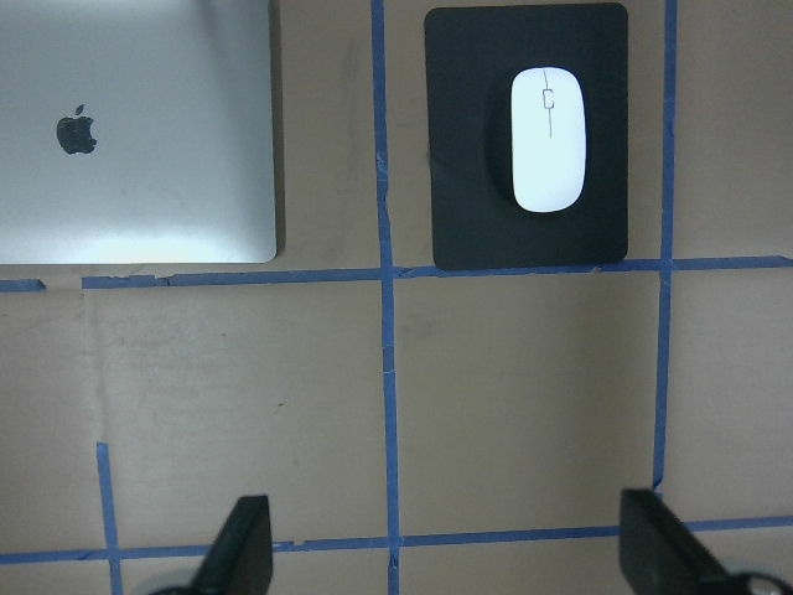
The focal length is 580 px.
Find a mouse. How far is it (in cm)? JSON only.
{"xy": [547, 99], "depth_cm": 44.9}
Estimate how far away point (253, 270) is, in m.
0.478
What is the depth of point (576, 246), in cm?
48.8
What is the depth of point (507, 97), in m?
0.470
